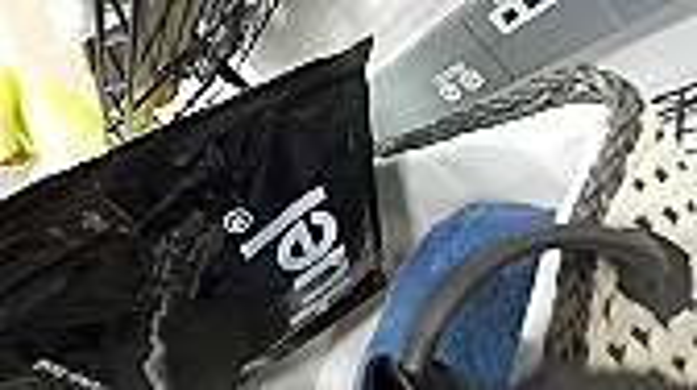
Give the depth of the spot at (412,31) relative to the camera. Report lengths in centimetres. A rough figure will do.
Close to 55cm.
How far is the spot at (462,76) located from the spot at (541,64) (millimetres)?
Somewhere around 103mm.
